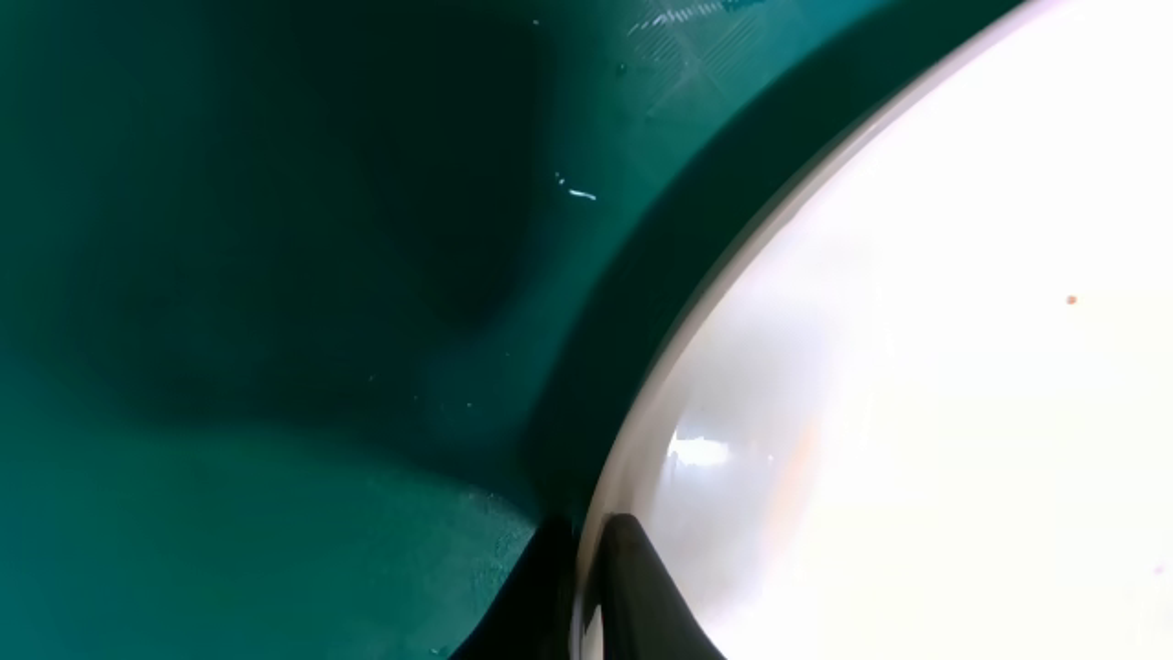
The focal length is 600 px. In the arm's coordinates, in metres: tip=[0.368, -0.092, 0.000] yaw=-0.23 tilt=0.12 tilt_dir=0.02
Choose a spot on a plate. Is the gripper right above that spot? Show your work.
Plate: at (917, 369)
Going straight down, the gripper lands at: (583, 537)
Offset right in the picture ~ 0.050 m
Offset up in the picture ~ 0.029 m
Picture right, in the arm's axes = (cos(yaw), sin(yaw)) = (cos(-0.23), sin(-0.23)) = (0.974, -0.228)
Picture up, in the arm's axes = (-sin(yaw), cos(yaw)) = (0.228, 0.974)
Move = offset right * picture right + offset up * picture up = 0.050 * (0.974, -0.228) + 0.029 * (0.228, 0.974) = (0.055, 0.017) m
Target = tip + move = (0.368, -0.092) + (0.055, 0.017) = (0.423, -0.075) m
Distance to move = sqrt(0.055**2 + 0.017**2) = 0.058 m
Lined up (within 0.02 m)? 0.058 >= 0.02, so no
